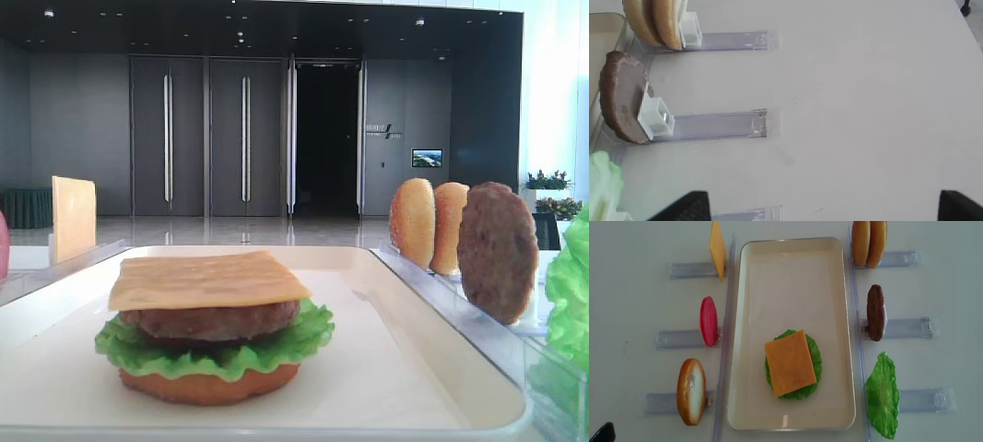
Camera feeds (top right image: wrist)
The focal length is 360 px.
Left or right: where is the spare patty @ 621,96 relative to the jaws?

For the spare patty @ 621,96, it's left.

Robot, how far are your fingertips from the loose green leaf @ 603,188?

The gap is 23.4 centimeters.

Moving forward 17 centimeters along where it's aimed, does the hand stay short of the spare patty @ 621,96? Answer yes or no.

yes

